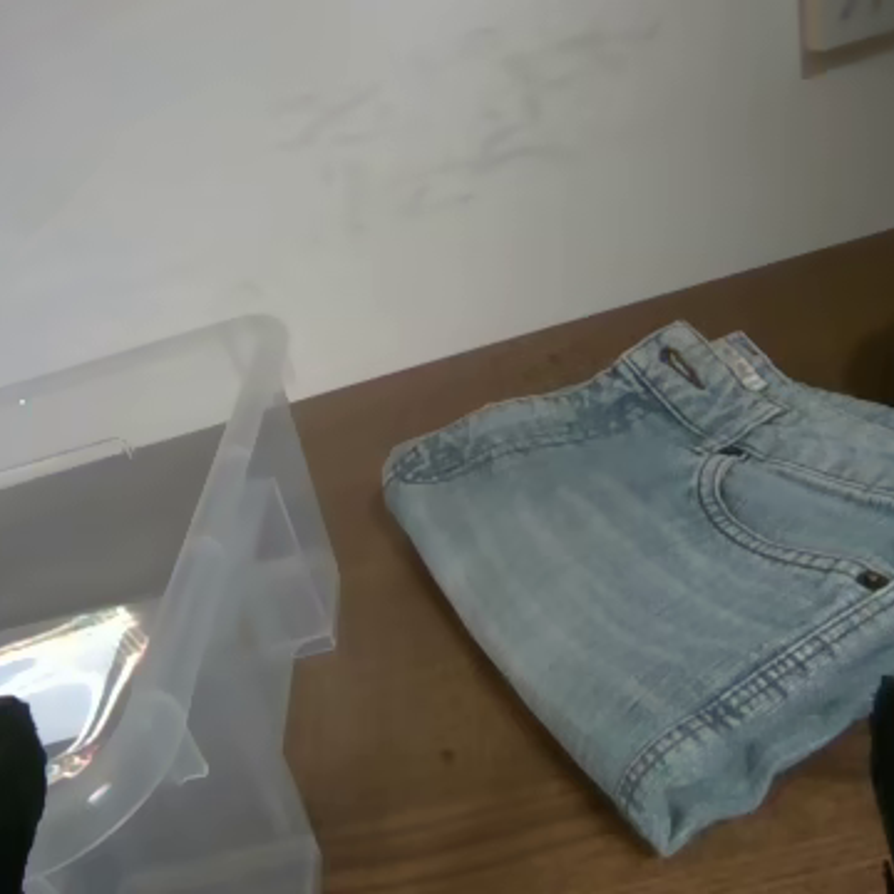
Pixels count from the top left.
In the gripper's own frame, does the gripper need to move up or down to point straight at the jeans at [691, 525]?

down

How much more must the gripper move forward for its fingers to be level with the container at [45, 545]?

0.30m

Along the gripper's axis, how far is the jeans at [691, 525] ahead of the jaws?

0.22m

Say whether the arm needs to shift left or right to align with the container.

left

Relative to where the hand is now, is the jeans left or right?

right

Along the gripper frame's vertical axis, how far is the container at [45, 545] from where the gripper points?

0.16m down

